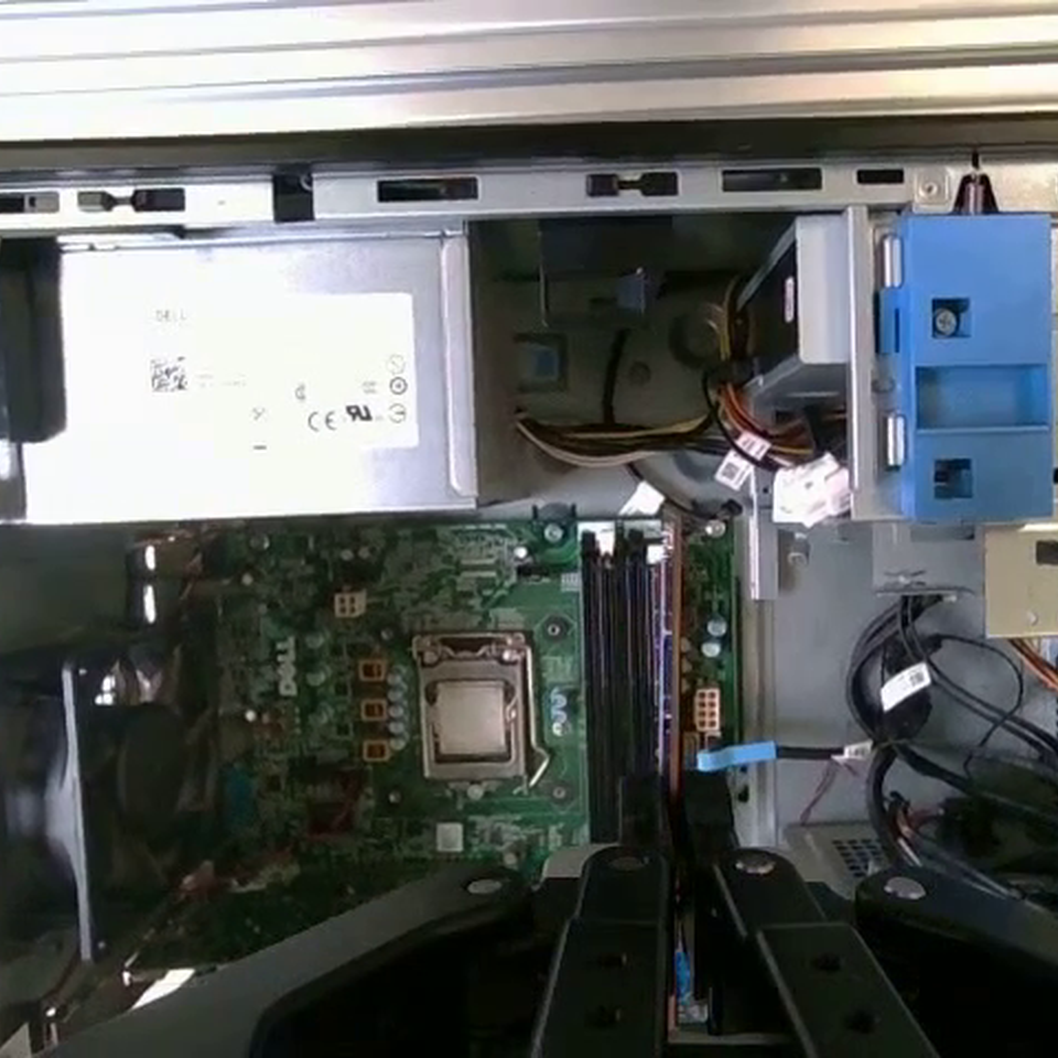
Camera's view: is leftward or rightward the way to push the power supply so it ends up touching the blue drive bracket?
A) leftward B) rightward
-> B) rightward
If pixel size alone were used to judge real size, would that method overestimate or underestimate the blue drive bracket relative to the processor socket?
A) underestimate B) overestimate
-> B) overestimate
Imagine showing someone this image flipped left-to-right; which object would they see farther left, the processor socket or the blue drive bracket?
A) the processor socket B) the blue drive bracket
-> B) the blue drive bracket
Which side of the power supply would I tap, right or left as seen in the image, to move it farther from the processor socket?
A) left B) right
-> B) right
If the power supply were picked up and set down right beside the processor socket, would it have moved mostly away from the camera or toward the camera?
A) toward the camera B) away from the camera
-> B) away from the camera
